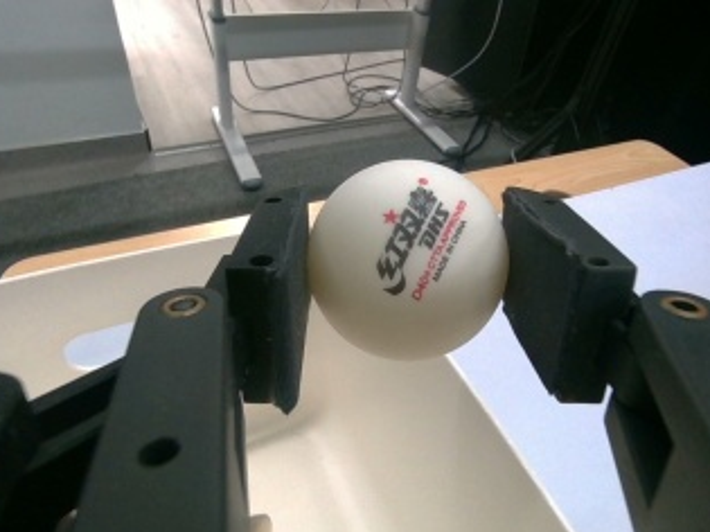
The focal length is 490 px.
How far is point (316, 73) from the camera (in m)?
2.383
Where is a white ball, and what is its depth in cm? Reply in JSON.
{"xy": [409, 260], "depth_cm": 10.1}
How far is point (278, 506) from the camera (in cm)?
26.7
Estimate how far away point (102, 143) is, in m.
1.657
